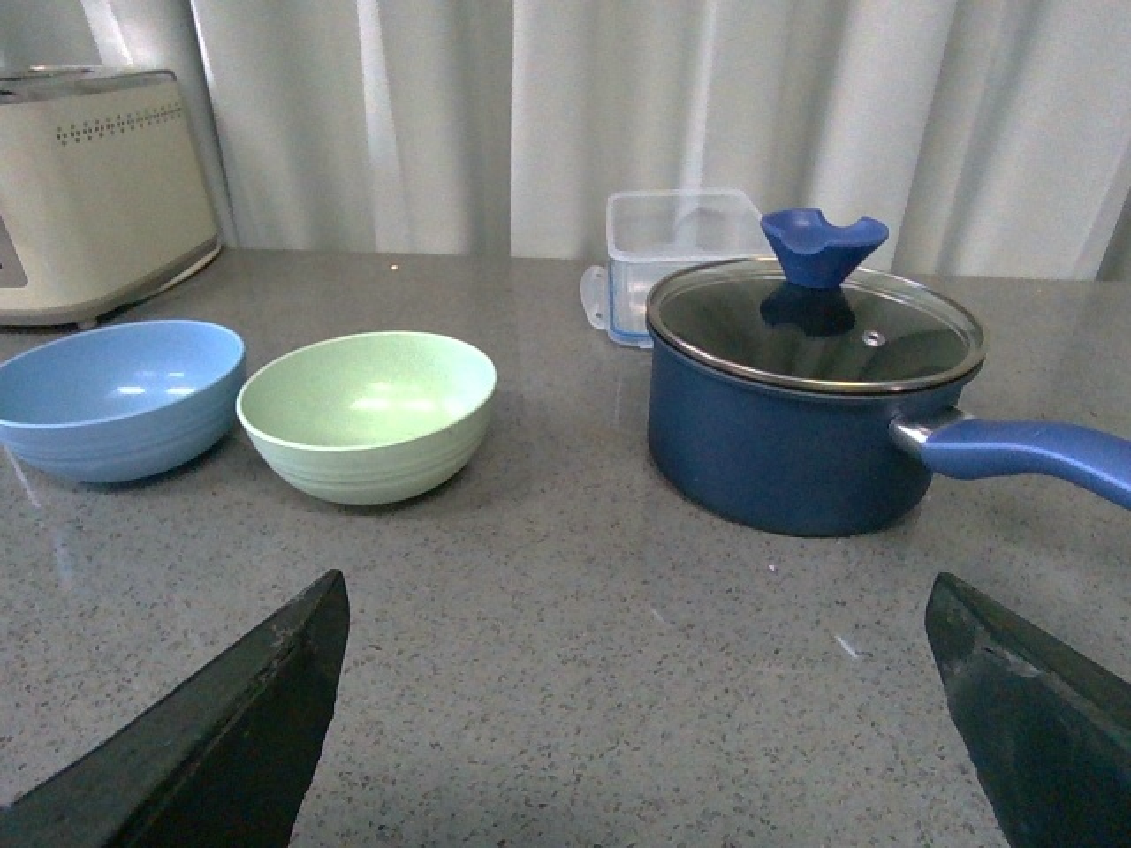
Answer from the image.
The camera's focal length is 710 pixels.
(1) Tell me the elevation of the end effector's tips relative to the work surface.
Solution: 145 mm
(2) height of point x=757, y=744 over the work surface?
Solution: 0 mm
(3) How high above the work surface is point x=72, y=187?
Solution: 111 mm
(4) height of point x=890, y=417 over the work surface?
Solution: 71 mm
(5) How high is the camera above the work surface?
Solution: 216 mm
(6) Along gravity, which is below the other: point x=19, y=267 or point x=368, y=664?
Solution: point x=368, y=664
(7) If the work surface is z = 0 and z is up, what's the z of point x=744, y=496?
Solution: 20 mm
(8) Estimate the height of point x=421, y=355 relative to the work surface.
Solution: 43 mm
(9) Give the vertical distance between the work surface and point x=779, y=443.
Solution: 54 mm
